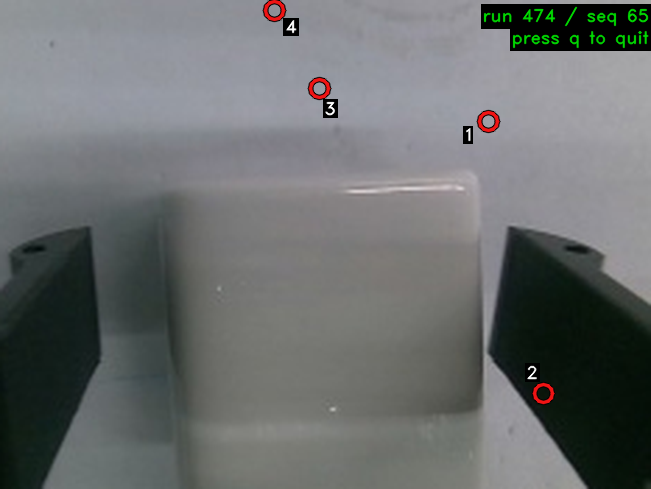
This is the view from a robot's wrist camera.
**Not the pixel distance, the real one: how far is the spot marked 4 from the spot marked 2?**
7.6cm

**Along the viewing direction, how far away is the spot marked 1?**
11.7cm

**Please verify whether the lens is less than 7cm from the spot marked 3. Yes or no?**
No

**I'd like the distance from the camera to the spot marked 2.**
9.1cm

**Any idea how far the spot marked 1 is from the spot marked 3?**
3.2cm

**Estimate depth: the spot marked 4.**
10.8cm

